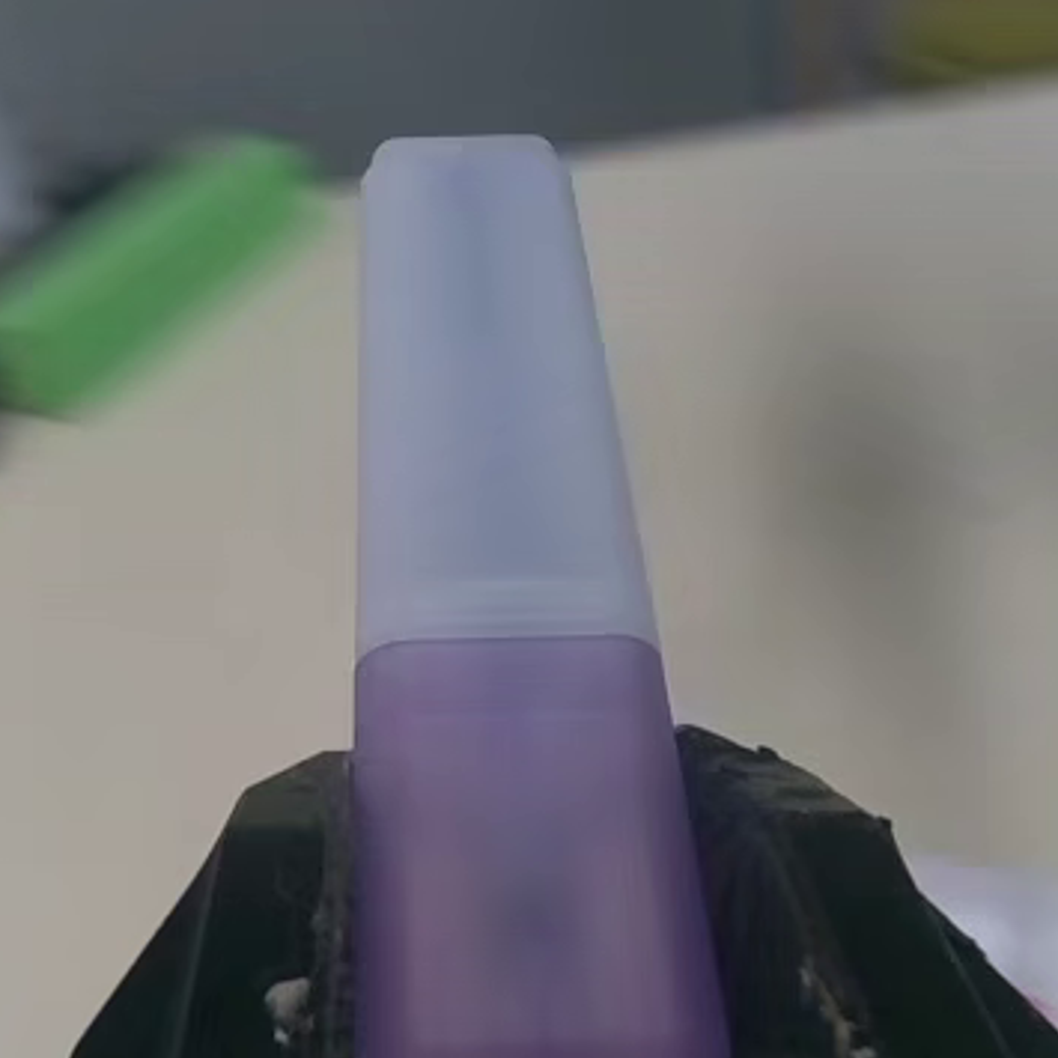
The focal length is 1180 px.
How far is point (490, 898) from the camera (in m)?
0.087
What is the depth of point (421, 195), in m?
0.144
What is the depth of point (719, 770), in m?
0.091
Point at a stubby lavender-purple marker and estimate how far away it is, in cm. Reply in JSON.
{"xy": [529, 916], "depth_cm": 8.6}
